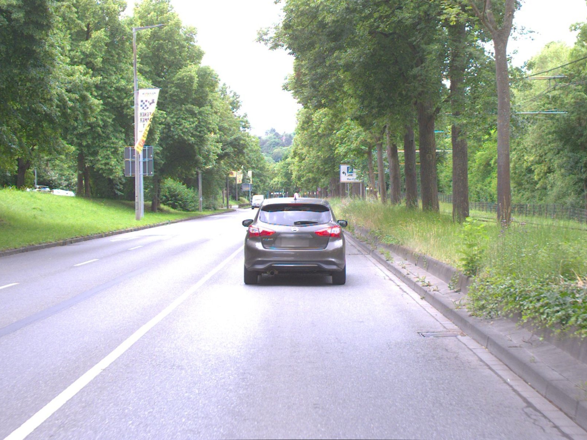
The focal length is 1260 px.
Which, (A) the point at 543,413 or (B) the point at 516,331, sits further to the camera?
(B) the point at 516,331

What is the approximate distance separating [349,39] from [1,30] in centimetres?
988

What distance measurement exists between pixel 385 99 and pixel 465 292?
30.6 metres

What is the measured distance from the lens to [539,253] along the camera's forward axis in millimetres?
14340

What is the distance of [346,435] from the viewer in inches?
314

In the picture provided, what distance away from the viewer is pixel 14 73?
133ft

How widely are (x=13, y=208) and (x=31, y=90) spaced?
16127 mm

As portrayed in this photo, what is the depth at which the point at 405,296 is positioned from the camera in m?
19.3

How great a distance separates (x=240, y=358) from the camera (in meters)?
11.8

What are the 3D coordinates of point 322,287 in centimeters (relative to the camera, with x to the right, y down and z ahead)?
(47, 111, 2071)

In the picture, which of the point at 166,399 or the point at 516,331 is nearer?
the point at 166,399

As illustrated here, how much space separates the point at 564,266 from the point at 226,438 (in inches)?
266

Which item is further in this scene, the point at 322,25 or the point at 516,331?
the point at 322,25

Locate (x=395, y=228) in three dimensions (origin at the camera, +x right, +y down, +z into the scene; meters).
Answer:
(2.94, 0.26, 36.32)

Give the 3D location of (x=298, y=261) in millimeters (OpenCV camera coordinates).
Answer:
(84, 676, 20584)

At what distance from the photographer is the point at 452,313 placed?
16.4 metres

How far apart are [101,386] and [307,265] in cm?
1087

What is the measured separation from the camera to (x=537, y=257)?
14.2 m

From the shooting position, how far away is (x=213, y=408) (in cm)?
901

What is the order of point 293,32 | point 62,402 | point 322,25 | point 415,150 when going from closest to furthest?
1. point 62,402
2. point 322,25
3. point 293,32
4. point 415,150

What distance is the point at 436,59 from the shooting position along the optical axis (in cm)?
3717

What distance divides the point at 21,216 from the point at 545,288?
140 ft

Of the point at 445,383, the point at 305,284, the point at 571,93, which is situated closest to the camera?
the point at 445,383
